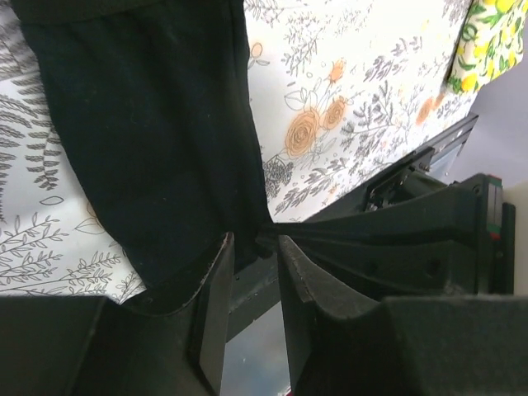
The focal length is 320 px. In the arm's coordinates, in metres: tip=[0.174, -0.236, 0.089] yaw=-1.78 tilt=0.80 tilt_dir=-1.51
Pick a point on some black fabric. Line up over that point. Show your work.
Black fabric: pixel (145, 82)
Going straight down, the gripper lands at: (180, 184)
Error right in the image ≈ -0.007 m
Error up in the image ≈ 0.059 m
Image right, in the arm's axes = (cos(yaw), sin(yaw)) = (cos(-1.78), sin(-1.78)) = (-0.208, -0.978)
Image up, in the arm's axes = (-sin(yaw), cos(yaw)) = (0.978, -0.208)
Move = error right × image right + error up × image up = -0.007 × (-0.208, -0.978) + 0.059 × (0.978, -0.208) = (0.059, -0.005) m
Goal = tip + move = (0.174, -0.236) + (0.059, -0.005) = (0.233, -0.241) m
Distance to move = √(0.059² + (-0.005)²) = 0.059 m
Lined up already (within 0.02 m)? 0.059 ≥ 0.02, so no
